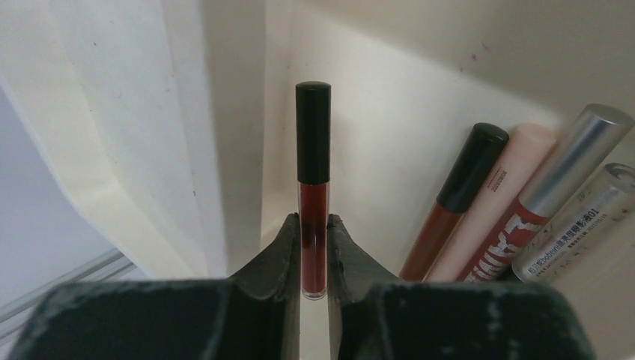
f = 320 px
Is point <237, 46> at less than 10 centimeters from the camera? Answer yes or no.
yes
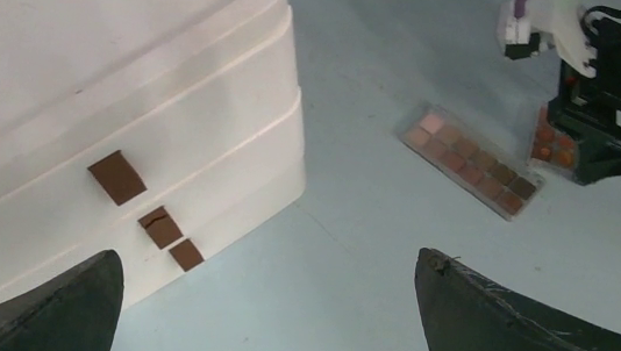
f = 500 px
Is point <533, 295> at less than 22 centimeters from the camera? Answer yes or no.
no
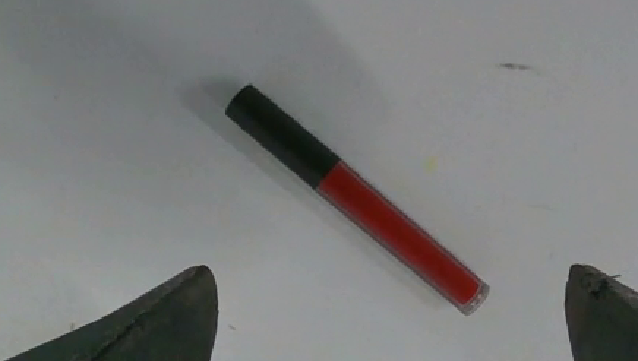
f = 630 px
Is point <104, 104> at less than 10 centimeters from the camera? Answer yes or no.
no
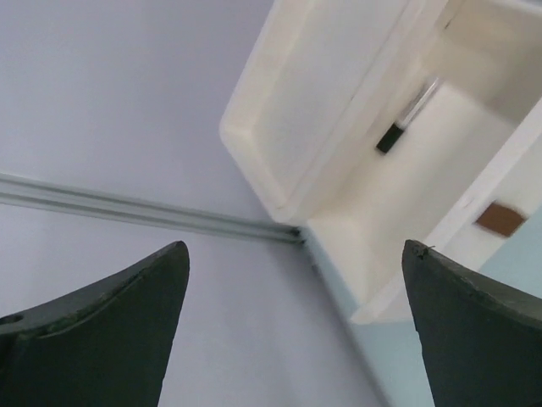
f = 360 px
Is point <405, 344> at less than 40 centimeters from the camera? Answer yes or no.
no
